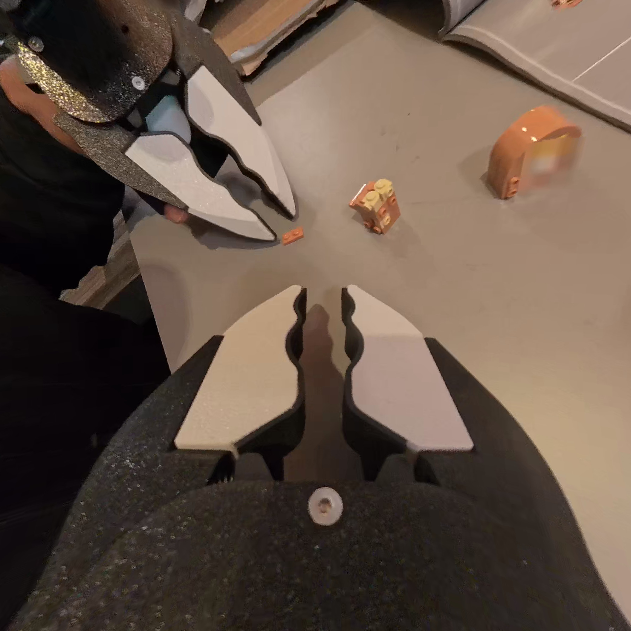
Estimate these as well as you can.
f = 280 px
Question: Does the gap between the lens and the point at (539,213) exceed 0.09 m?
Answer: Yes

Question: how far away is the point at (136,427) from the camera in this shot
Answer in metres. Roughly is fine. Tell me briefly.
Answer: Close to 0.07 m.

Question: How far is the point at (269,250) from me, looking through this camera in metres? Roughly is fine. Tell me briefly.
Answer: Depth: 0.21 m.

Question: Which is closer to where the photo was taken from, the point at (175,442) or the point at (583,311)? Answer in a sentence.
Answer: That's the point at (175,442).

Question: How far from the camera would you say the point at (438,370) is in metres? Roughly is fine. Tell me briefly.
Answer: Close to 0.08 m.

